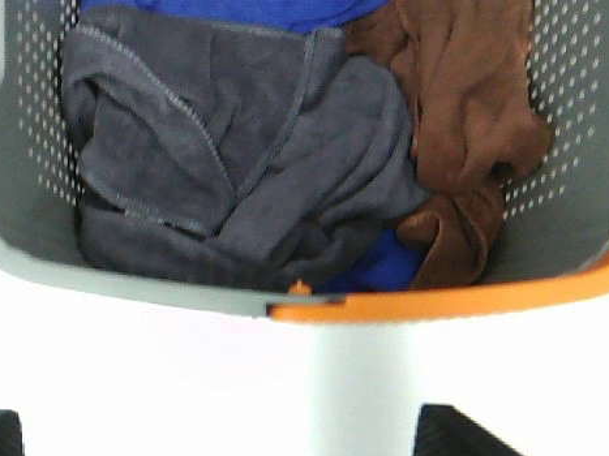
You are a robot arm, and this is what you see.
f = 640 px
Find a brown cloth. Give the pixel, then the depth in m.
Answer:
(467, 117), 0.326m
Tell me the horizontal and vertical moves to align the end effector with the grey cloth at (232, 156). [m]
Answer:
0.012 to the right / 0.011 up
